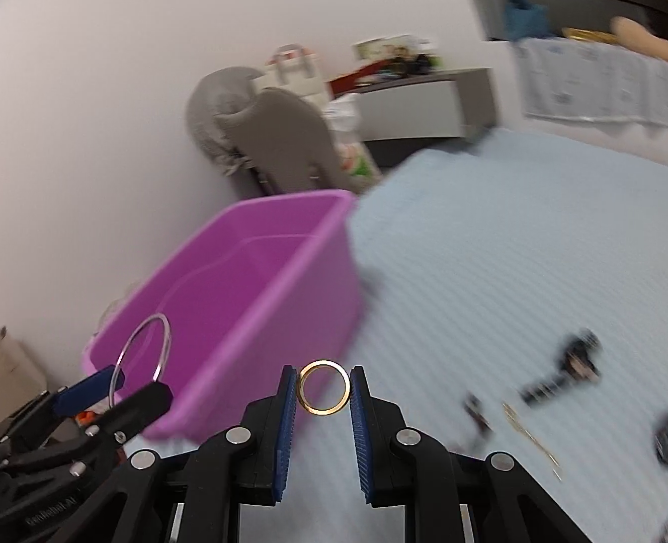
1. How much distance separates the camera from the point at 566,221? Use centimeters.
Approx. 48.3 cm.
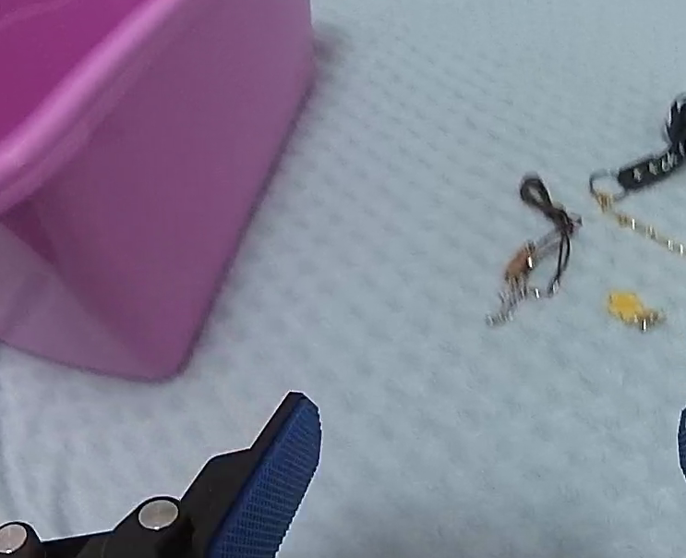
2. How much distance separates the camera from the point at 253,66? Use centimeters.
Approx. 32.8 cm.
